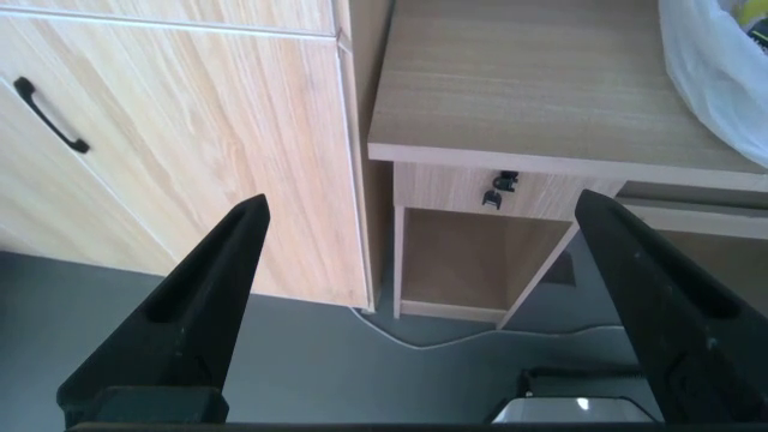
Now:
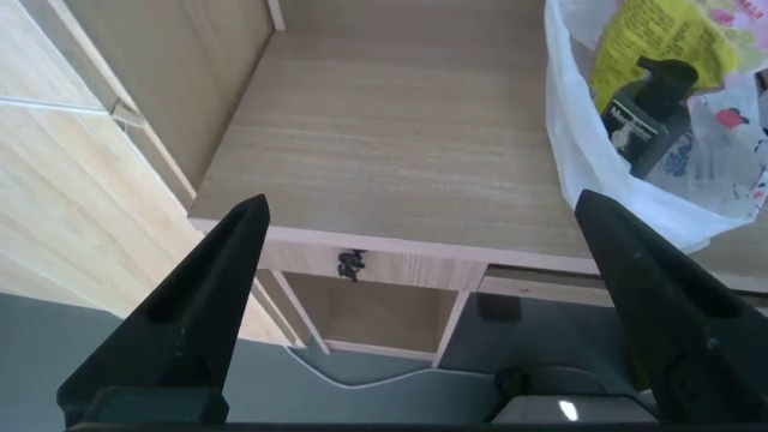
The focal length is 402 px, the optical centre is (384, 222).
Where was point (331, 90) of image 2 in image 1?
[464, 43]
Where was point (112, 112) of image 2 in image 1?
[338, 38]
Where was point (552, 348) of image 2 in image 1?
[607, 309]
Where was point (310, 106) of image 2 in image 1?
[449, 55]
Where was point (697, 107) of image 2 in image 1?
out of view
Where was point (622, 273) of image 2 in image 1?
on the gripper
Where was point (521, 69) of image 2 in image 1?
[626, 26]
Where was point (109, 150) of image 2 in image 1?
[311, 79]
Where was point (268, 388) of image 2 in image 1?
[341, 349]
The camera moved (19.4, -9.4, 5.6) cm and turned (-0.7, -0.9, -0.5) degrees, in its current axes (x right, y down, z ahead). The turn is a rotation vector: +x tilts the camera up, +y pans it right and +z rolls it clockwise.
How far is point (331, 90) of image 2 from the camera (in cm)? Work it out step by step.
Match in image 1: (464, 43)
Lens distortion: small
Without the rotation = (464, 43) rotated by (0.7, 0.9, 0.5) degrees = (473, 37)
Parallax in x = 473 − 331 = 142 px
Pixels from centre = 473 − 384 = 89 px
Depth = (focal length × move right − pixels from centre × move ahead) / parallax = (402 × 19.4 − 89 × 5.6) / 142 = (7798.8 − 498.4) / 142 = 7300.4 / 142 = 51.4 cm
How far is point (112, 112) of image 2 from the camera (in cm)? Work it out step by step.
Match in image 1: (338, 38)
Lens distortion: small
Without the rotation = (338, 38) rotated by (0.7, 0.9, 0.5) degrees = (346, 32)
Parallax in x = 346 − 112 = 234 px
Pixels from centre = 346 − 384 = -38 px
Depth = (focal length × move right − pixels from centre × move ahead) / parallax = (402 × 19.4 − (-38) × 5.6) / 234 = (7798.8 − (-212.8)) / 234 = 8011.6 / 234 = 34.2 cm
